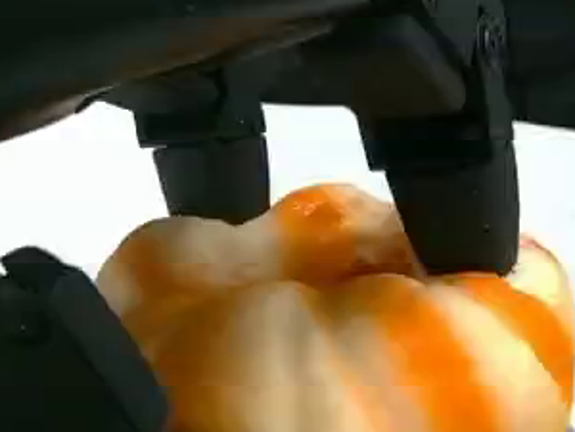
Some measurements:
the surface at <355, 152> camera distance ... 44.9 cm.
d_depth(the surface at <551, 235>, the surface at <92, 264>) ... 8.1 cm.
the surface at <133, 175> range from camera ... 39.0 cm.
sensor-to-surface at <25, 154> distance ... 39.1 cm.
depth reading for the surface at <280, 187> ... 40.2 cm.
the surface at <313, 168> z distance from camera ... 42.6 cm.
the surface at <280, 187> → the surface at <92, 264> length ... 11.3 cm.
